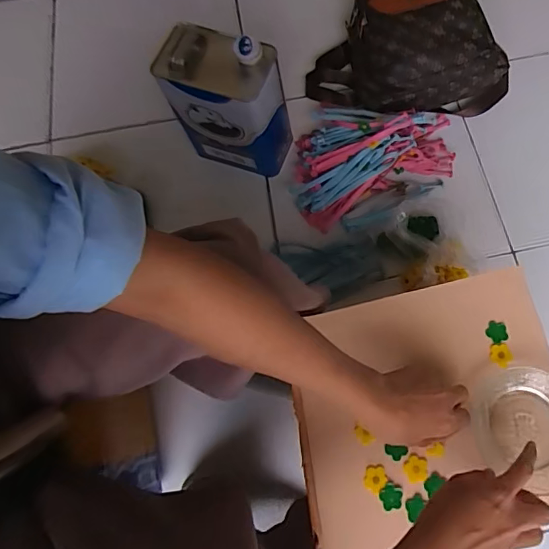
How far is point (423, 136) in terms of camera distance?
2.637 ft

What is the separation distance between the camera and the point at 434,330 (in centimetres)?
52.0

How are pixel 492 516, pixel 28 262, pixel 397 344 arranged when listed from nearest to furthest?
pixel 28 262
pixel 492 516
pixel 397 344

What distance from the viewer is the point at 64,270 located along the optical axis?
26.4cm

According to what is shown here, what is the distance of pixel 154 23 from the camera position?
1.063 m

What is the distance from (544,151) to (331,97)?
16.79 inches

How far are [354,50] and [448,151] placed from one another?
0.838 ft

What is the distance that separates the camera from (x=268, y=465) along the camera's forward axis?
716 mm

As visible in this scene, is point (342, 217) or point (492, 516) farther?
point (342, 217)

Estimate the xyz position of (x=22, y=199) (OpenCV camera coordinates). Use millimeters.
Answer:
(-124, -40, 249)

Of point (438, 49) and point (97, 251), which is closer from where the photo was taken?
point (97, 251)

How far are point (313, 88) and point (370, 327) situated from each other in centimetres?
54.1

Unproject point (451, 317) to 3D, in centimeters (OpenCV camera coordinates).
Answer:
(20.1, 4.7, 51.7)

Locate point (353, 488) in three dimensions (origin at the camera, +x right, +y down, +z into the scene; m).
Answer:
(0.082, 0.206, 0.488)

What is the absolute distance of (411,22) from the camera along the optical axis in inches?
28.34

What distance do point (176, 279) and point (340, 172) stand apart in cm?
51.2

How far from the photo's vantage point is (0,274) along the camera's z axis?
10.07 inches

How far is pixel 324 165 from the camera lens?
774 millimetres

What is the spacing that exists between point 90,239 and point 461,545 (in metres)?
0.342

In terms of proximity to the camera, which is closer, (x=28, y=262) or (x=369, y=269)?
(x=28, y=262)

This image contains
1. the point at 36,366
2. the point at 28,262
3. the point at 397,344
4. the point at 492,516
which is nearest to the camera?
the point at 28,262

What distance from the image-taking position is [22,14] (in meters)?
1.016

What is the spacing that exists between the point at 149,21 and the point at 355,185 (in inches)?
26.55
